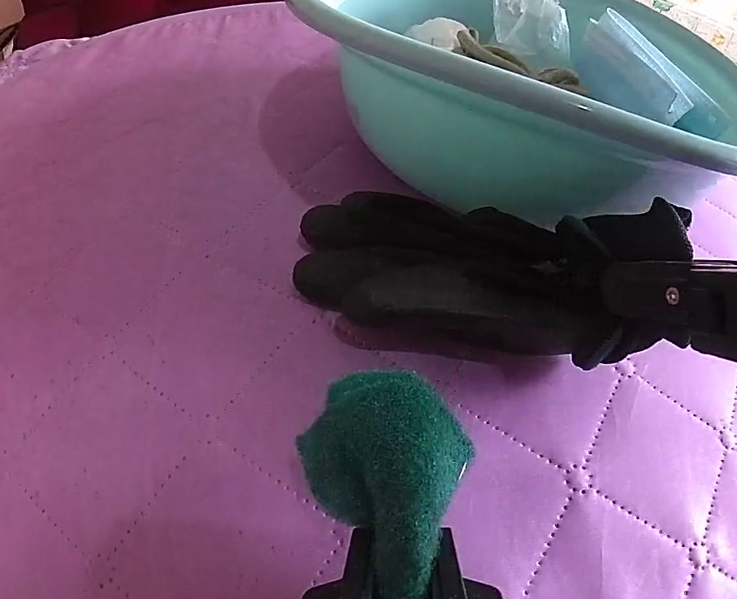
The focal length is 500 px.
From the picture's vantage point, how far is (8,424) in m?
0.15

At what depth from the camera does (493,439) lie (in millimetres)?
167

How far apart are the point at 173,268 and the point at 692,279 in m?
0.19

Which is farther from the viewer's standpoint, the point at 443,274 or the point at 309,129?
the point at 309,129

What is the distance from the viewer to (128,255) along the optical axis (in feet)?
0.68

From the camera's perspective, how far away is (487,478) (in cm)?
15.7

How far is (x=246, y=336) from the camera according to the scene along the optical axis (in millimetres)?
185

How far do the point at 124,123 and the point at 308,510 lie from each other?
0.854 ft

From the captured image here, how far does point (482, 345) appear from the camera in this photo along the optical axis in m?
0.18

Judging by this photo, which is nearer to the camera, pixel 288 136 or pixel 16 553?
pixel 16 553

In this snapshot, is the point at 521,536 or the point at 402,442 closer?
the point at 402,442

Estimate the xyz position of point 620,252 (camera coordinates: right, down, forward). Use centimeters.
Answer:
(9.1, -2.1, 16.7)

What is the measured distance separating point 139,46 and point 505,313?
0.38 meters

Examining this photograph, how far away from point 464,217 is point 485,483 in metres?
0.10

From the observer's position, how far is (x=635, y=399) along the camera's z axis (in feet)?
0.60

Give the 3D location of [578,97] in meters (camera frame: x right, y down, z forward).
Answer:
(0.062, -0.066, 0.137)

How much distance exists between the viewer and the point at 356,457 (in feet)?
0.37
